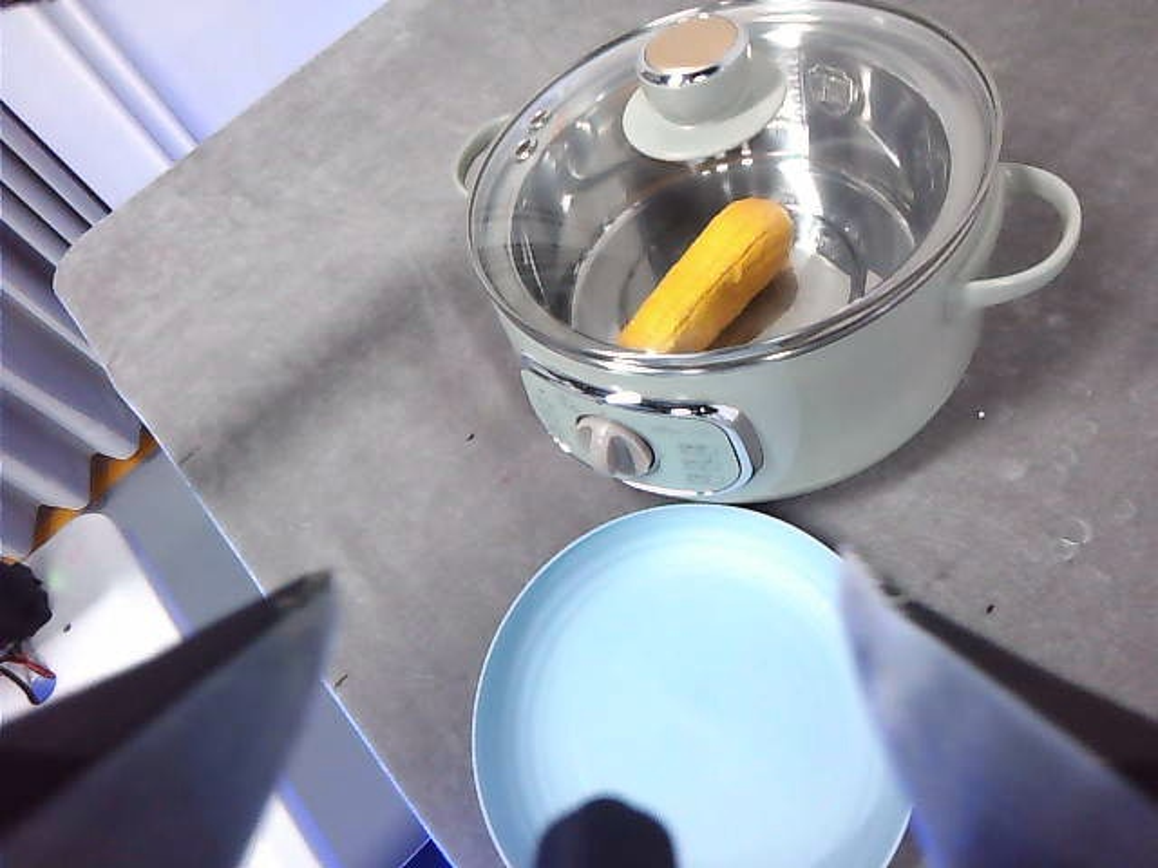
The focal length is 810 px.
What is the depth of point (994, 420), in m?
0.417
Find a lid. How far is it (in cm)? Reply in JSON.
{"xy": [735, 181], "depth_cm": 47.3}
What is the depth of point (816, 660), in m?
0.375
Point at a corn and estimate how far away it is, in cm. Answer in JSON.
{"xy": [708, 275], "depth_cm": 40.6}
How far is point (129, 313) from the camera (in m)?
0.670
